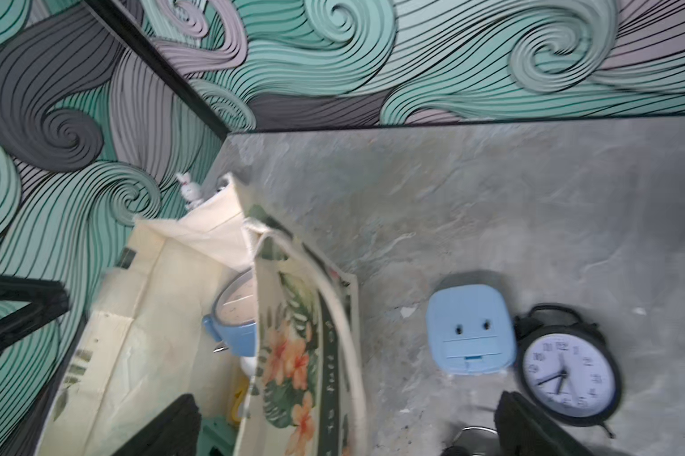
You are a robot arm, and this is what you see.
> In photo terms, if a rope tied to the blue clock near <471, 328> is pulled rightwards, does the blue clock near <471, 328> move toward the centre or away from the centre?
away from the centre
> To hold on to the blue clock near <471, 328> with a single half-width crop, which side should I cut away, left or right?
left
> Is the black round clock near <566, 373> more or less of a hazard to an arm working on the right side of the view than to one on the left?
more
> To get the black round clock near <566, 373> centred in the shot as soon as possible, should the camera turn left or right?
right
